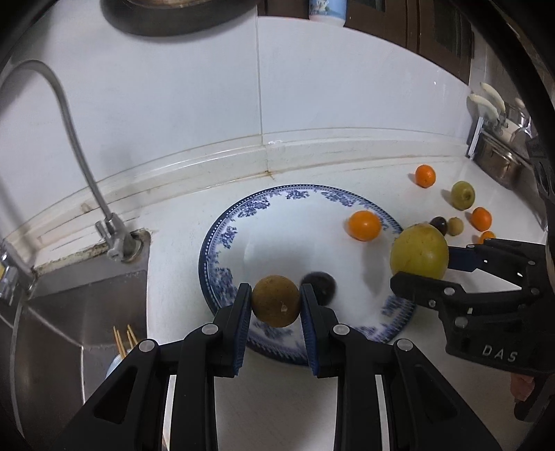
<question>How far off is the small brown round fruit located at [276, 300] from the blue-patterned plate located at [222, 239]?
(A) 57.4 centimeters
(B) 27.1 centimeters
(C) 12.8 centimeters
(D) 121.5 centimeters</question>
<answer>C</answer>
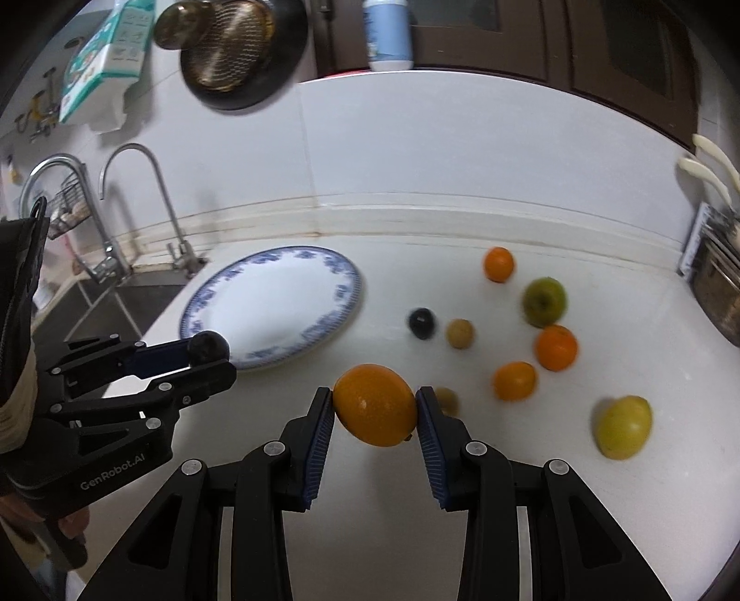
<question>How far off is the dark fruit located at [207, 347] from the green apple located at [545, 302]?
(A) 57.4 centimeters
(B) 27.6 centimeters
(C) 39.8 centimeters
(D) 19.1 centimeters</question>
<answer>B</answer>
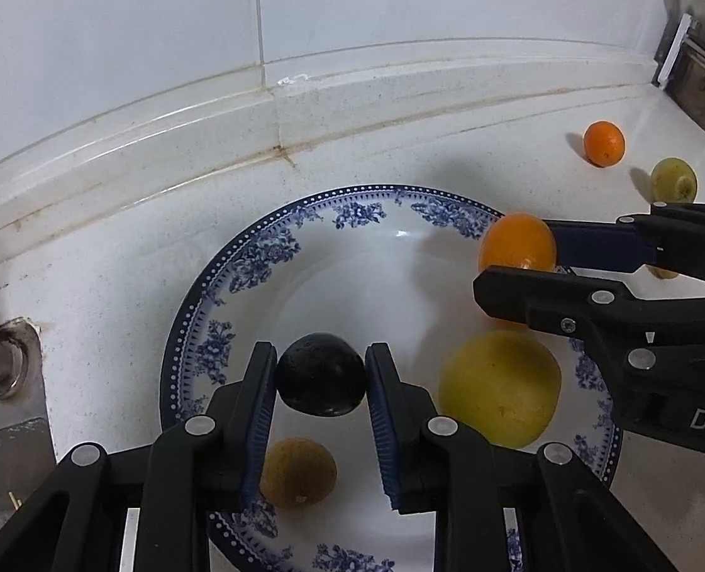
<question>How far off is the plate located at [224, 306] from the surface at [30, 207]?
(A) 34.6 centimeters
(B) 14.9 centimeters
(C) 22.7 centimeters</question>
<answer>B</answer>
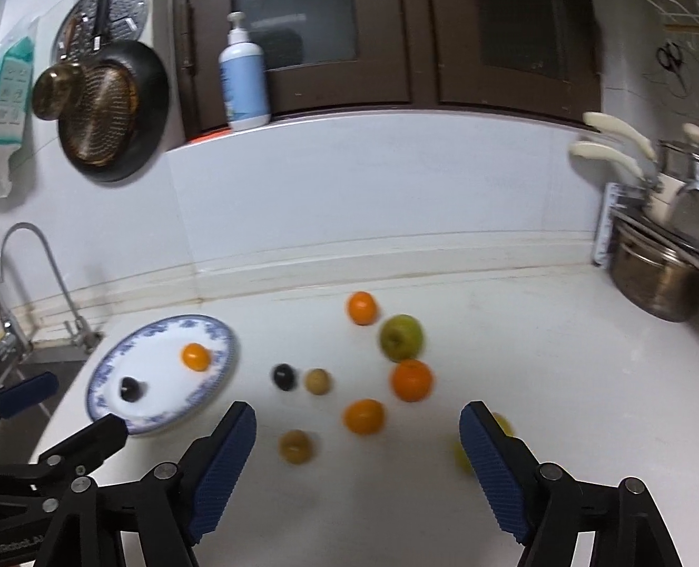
<question>How far off is the surface at [340, 150] from the surface at [141, 153]?
(A) 16.4 centimeters
(B) 28.7 centimeters</question>
<answer>B</answer>
